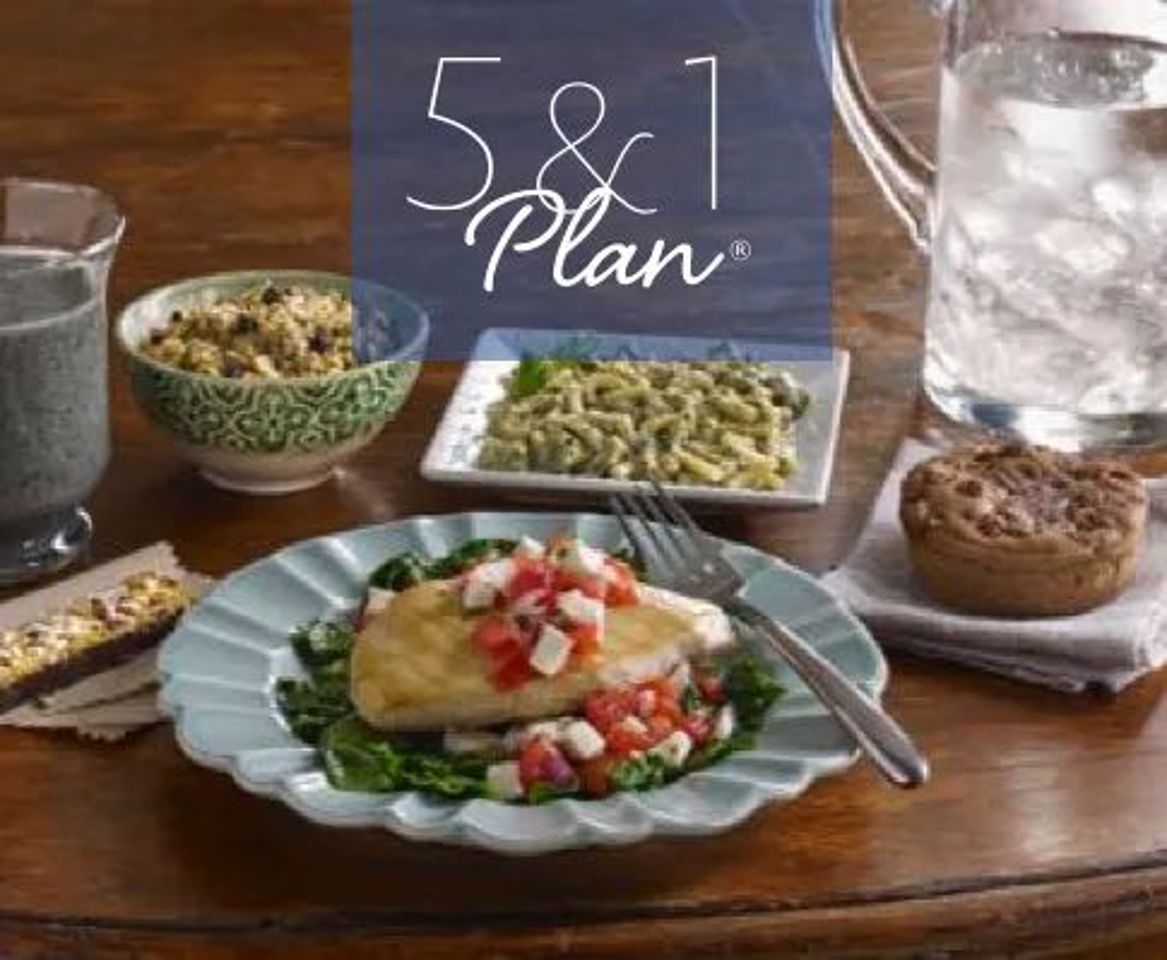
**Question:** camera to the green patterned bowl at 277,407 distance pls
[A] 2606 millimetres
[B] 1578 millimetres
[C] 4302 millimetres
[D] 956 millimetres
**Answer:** [B] 1578 millimetres

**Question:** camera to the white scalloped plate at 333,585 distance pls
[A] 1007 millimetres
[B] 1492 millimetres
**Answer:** [B] 1492 millimetres

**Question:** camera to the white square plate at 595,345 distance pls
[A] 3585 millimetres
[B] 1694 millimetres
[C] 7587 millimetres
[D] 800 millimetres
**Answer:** [B] 1694 millimetres

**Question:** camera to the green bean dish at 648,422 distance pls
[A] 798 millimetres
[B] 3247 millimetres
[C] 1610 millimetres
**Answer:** [C] 1610 millimetres

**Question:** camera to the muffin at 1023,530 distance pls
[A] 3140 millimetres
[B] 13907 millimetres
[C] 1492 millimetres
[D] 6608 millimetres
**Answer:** [C] 1492 millimetres

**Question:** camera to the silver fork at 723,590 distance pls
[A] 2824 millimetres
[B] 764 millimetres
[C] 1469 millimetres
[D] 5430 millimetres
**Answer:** [C] 1469 millimetres

